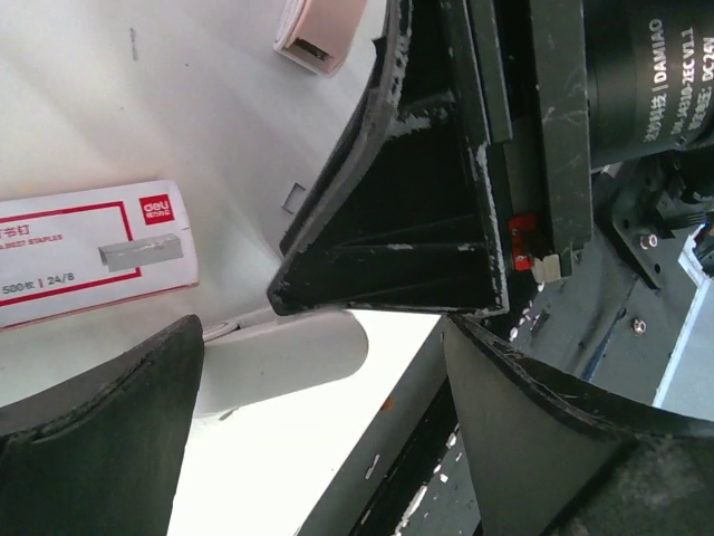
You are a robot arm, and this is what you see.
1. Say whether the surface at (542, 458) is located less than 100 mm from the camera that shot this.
yes
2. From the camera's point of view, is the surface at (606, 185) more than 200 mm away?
yes
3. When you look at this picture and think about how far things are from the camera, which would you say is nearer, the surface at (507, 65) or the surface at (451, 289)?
surface at (507, 65)
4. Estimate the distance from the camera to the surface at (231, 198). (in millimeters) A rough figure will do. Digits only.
190
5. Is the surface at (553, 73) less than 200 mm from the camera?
yes
